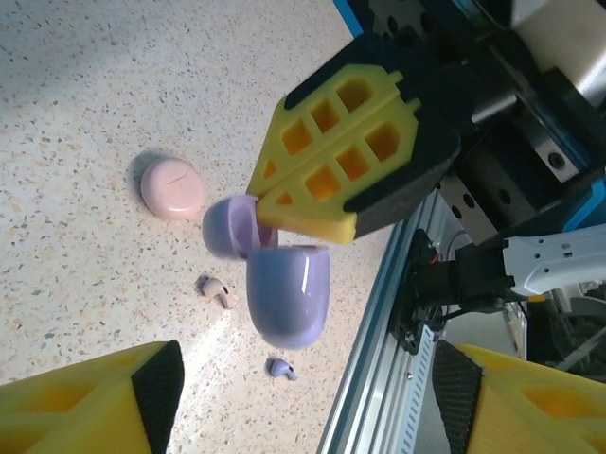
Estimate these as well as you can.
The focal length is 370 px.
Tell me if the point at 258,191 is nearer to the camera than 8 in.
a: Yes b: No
a
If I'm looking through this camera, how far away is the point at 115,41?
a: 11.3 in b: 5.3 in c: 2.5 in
a
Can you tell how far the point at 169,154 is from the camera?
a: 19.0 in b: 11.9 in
b
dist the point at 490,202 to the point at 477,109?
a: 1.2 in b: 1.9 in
b
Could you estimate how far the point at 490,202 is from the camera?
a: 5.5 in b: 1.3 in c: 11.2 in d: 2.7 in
a
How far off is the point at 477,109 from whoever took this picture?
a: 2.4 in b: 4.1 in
b
